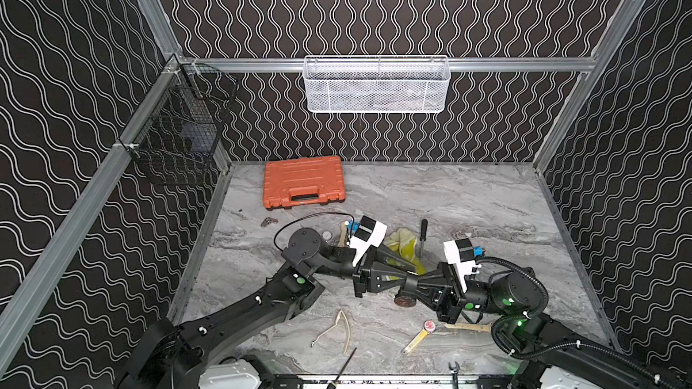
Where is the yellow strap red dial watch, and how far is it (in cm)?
(429, 326), 85.7 cm
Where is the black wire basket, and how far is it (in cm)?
(174, 138), 96.0 cm
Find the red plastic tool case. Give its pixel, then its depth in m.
(319, 181), 1.127 m
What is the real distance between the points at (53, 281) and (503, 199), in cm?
116.5
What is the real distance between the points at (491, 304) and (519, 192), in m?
0.67
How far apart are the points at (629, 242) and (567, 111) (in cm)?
45.9
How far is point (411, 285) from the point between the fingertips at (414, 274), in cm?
2.6
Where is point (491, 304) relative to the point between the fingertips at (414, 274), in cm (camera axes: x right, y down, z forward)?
14.2, 5.4, 0.3
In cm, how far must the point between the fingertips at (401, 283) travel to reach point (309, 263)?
17.2
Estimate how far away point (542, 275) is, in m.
0.95
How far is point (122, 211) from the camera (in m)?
0.74
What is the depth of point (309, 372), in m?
0.80
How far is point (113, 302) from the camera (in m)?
0.72
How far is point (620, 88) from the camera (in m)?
0.88
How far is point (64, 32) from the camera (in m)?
0.60
